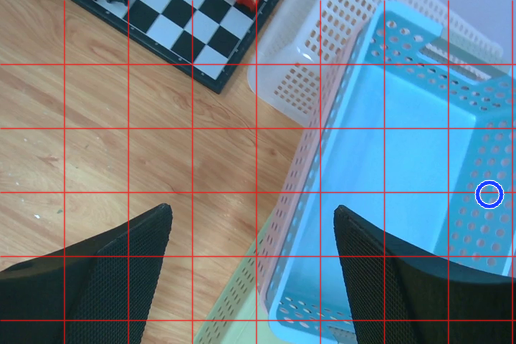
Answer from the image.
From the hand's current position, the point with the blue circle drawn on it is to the right.
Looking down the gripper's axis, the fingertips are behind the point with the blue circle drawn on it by 11.0 centimetres.
